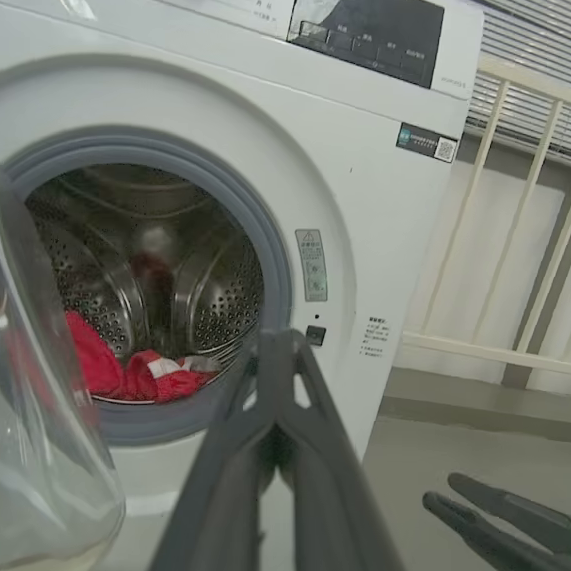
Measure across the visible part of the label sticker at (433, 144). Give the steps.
Real size ≈ 5.9 cm
Edge pixels: (398, 133), (455, 151)
Size in the image = sqrt((455 - 398)^2 + (151 - 133)^2) = 60 px
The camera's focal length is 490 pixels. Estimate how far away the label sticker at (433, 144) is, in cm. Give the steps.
Distance = focal length * real size / size in the image = 490 * 5.9 / 60 = 48.2 cm
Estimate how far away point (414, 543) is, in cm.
95.2
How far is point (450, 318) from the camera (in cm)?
148.9
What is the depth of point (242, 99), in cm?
43.4
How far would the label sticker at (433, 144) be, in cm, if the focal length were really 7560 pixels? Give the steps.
Distance = focal length * real size / size in the image = 7560 * 5.9 / 60 = 743.4 cm
